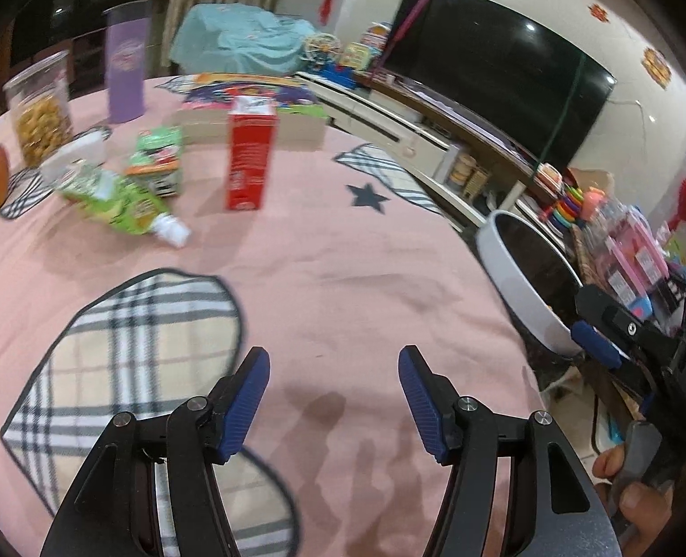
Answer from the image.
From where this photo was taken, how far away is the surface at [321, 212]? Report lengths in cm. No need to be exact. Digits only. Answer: 23
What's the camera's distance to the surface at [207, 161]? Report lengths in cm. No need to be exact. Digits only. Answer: 24
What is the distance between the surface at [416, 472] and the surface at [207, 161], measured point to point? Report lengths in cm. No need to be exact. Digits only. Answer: 31
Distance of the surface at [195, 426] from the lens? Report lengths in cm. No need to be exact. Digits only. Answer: 6
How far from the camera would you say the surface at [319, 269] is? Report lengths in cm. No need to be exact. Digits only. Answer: 19
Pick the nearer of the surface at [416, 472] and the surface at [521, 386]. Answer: surface at [416, 472]
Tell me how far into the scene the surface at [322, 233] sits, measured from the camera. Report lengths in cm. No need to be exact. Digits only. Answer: 22
